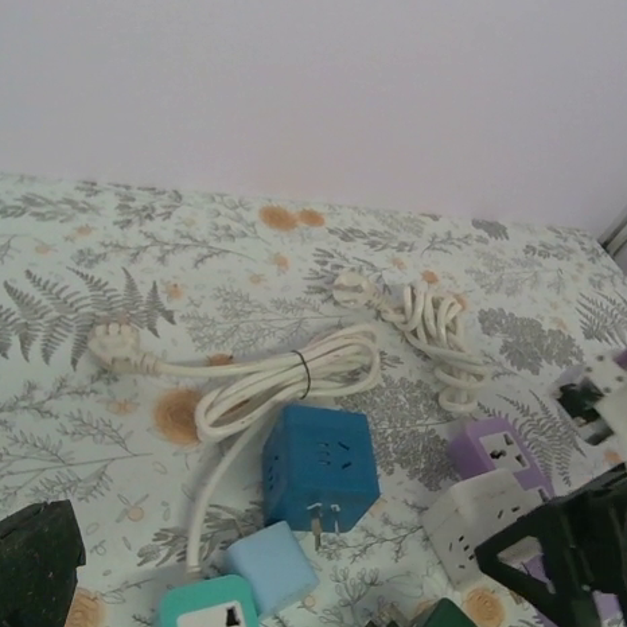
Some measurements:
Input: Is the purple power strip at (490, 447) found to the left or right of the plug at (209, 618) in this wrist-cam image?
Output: right
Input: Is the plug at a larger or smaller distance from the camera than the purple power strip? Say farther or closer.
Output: closer
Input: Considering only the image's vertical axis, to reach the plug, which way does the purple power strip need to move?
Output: down
